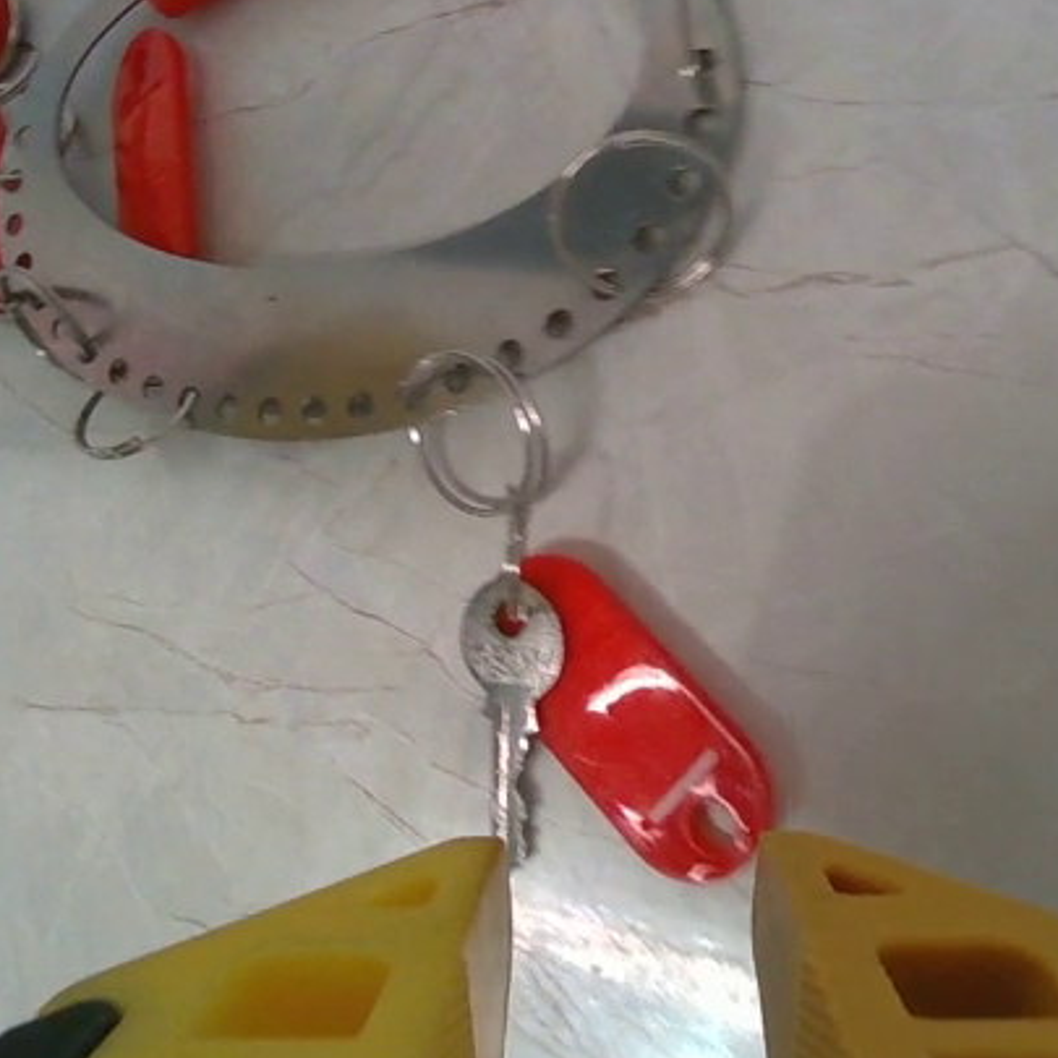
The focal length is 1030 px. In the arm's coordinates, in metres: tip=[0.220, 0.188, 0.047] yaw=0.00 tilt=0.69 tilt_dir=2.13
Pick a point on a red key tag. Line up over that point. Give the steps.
Red key tag: pixel (636, 717)
Where the gripper would land: (742, 822)
Offset right in the picture ≈ -0.013 m
Offset up in the picture ≈ 0.012 m
Picture right, in the arm's axes = (cos(yaw), sin(yaw)) = (cos(0.00), sin(0.00)) = (1.000, 0.000)
Picture up, in the arm's axes = (-sin(yaw), cos(yaw)) = (0.000, 1.000)
Move = offset right × picture right + offset up × picture up = -0.013 × (1.000, 0.000) + 0.012 × (0.000, 1.000) = (-0.013, 0.012) m
Target = tip + move = (0.220, 0.188) + (-0.013, 0.012) = (0.207, 0.200) m
Distance to move = √((-0.013)² + 0.012²) = 0.018 m
Lined up before moving (within 0.02 m)? 0.018 < 0.02, so yes
